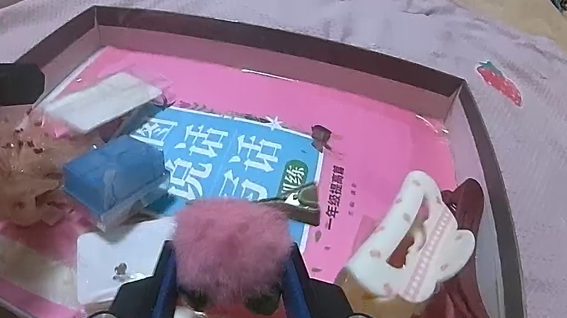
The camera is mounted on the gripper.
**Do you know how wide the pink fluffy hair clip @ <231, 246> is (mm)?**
roughly 32 millimetres

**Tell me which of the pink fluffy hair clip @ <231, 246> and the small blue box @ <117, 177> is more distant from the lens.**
The small blue box lies farther out.

